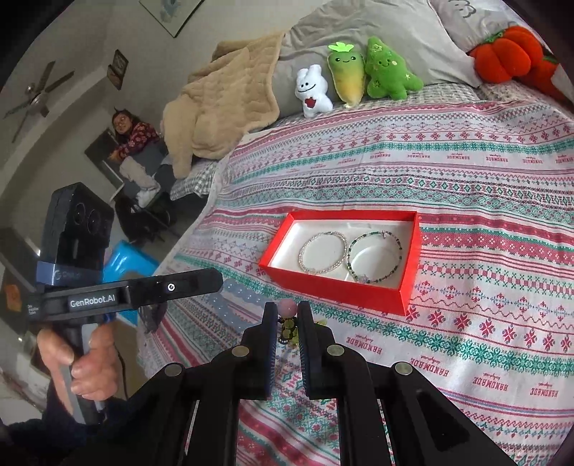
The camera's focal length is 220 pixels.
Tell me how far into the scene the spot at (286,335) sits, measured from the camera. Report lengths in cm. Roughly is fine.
approx. 11 centimeters

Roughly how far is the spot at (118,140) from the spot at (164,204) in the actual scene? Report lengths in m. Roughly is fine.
approx. 0.78 meters

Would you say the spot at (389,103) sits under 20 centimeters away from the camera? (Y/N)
N

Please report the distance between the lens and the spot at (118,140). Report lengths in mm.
approx. 1214 millimeters

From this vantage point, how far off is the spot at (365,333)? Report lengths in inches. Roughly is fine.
approx. 8 inches

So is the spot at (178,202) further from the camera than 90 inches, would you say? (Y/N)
N

